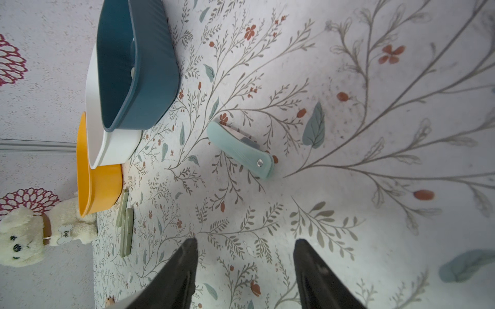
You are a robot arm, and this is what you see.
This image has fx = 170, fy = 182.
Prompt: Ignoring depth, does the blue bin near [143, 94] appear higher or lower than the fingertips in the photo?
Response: In the photo, the blue bin near [143, 94] appears higher than the fingertips.

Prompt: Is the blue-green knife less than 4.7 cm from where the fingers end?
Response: no

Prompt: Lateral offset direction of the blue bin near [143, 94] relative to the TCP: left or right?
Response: Easy: left.

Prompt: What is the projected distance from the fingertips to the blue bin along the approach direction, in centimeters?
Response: 17.6 cm in the pointing direction.

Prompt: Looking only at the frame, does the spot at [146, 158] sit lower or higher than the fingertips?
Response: The spot at [146, 158] is higher in the frame.

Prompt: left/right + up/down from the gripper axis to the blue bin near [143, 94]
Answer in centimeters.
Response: It's 13.9 cm left and 4.7 cm up in the gripper's frame.

